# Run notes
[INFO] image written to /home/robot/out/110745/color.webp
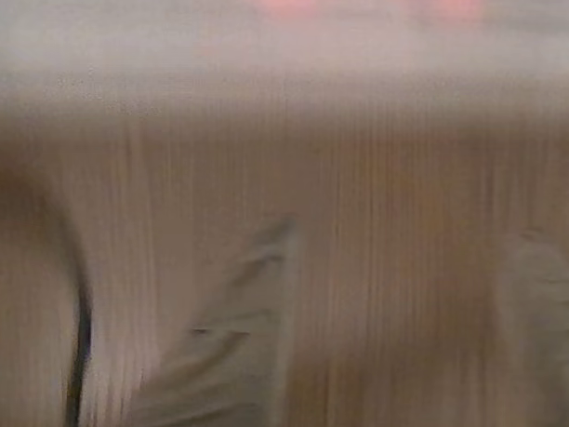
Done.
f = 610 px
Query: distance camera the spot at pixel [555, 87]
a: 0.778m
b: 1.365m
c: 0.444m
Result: c
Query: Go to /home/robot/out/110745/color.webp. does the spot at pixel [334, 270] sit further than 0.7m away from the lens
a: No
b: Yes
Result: a
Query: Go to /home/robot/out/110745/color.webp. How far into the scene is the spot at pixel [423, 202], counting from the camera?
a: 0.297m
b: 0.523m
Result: b
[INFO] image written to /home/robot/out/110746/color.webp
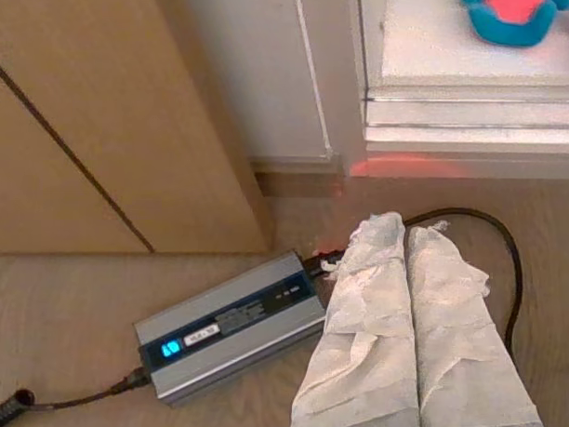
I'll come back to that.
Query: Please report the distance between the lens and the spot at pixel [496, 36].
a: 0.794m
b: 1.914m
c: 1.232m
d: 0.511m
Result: a
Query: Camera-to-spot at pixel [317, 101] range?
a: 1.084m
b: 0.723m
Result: b
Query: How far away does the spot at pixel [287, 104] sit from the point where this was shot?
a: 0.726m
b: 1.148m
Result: a
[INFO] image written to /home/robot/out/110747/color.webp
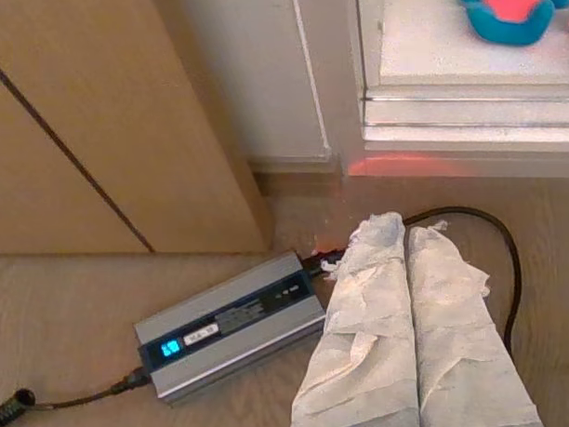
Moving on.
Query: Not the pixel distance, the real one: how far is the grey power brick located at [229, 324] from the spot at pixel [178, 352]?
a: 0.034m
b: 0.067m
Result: b
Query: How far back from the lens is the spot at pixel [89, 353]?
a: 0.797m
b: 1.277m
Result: a
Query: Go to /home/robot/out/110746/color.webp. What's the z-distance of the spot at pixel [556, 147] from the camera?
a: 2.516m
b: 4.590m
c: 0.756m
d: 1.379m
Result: c
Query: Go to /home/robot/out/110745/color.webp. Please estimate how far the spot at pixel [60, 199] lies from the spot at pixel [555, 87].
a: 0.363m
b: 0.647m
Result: a
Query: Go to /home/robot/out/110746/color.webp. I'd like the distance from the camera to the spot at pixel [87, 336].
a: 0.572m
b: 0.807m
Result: b
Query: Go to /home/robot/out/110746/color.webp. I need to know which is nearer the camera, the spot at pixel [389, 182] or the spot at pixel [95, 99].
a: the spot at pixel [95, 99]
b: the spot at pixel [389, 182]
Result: a
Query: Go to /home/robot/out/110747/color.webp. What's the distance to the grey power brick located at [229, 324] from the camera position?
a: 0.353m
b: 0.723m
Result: b
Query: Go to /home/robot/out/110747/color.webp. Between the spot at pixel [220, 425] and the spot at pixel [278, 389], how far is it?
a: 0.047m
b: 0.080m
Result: b
